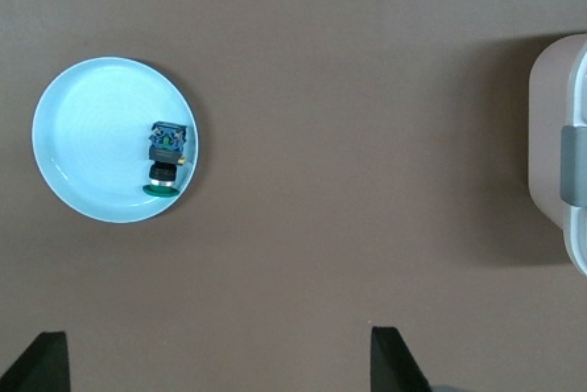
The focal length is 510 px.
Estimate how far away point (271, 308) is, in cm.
60.2
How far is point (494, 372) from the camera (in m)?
0.601
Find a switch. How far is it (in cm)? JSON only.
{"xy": [168, 153], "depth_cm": 54.2}
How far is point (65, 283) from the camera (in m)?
0.612
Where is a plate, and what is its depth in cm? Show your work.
Pixel: (92, 137)
Edge pixels: (54, 79), (175, 201)
Apparent size = sqrt((175 - 54)**2 + (201 - 79)**2) = 172 px
True size ~ 18.6 cm
Distance = focal length * true size / apparent size = 510 * 18.6 / 172 = 55.2 cm
